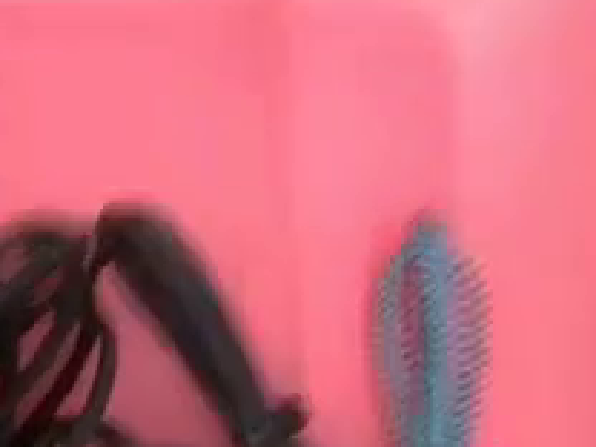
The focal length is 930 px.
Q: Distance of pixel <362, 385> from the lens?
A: Approx. 8.4in.
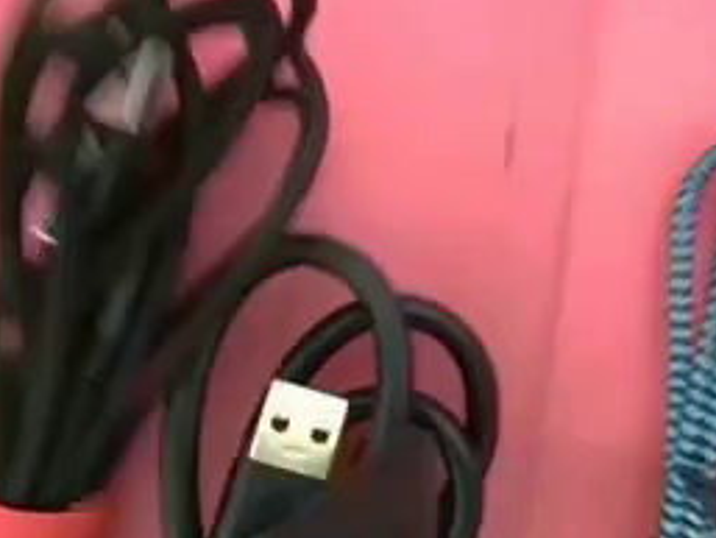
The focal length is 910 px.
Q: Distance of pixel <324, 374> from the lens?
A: Approx. 6.1in.
